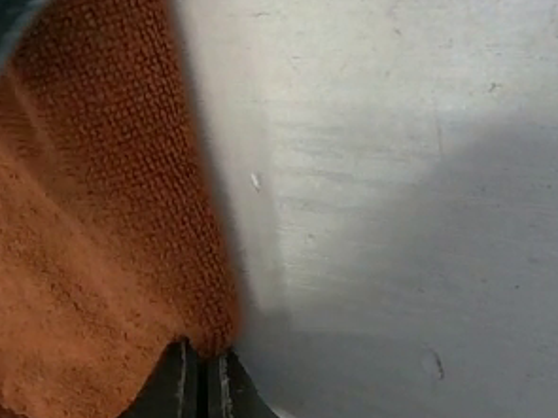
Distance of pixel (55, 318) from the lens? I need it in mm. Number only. 161
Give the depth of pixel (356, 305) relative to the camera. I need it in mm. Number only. 124
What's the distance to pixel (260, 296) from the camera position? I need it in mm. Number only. 136
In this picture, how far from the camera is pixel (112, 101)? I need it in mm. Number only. 132
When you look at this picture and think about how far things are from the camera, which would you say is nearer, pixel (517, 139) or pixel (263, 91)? pixel (517, 139)
